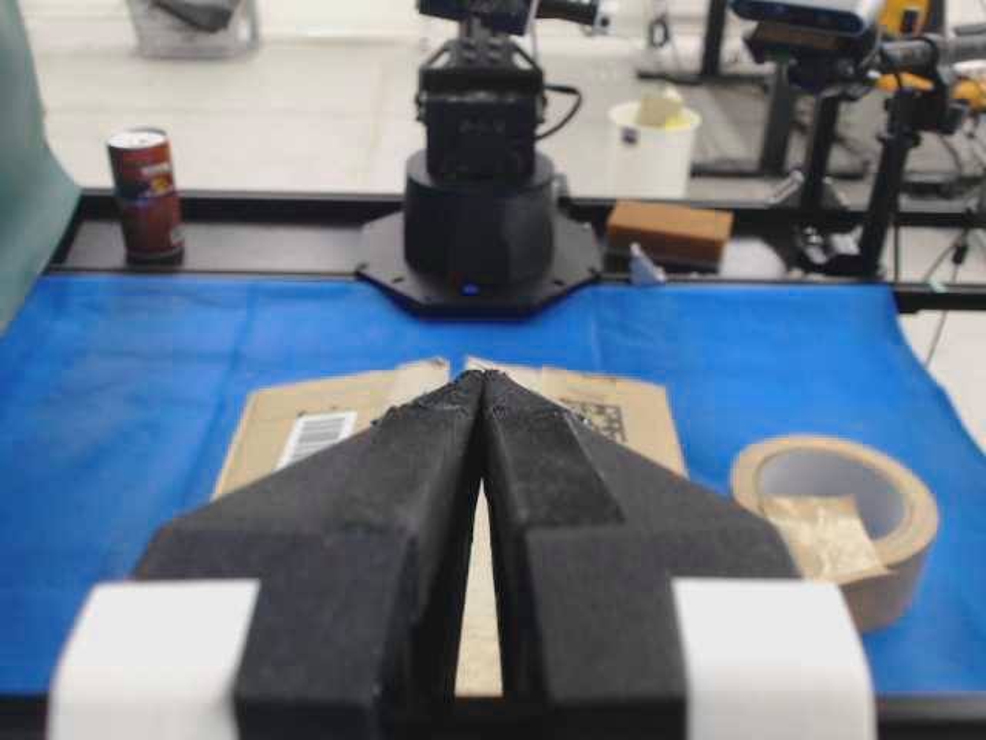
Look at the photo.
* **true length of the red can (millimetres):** 117
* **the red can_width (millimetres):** 49
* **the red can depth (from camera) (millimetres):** 843
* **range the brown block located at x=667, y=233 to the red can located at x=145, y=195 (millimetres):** 455
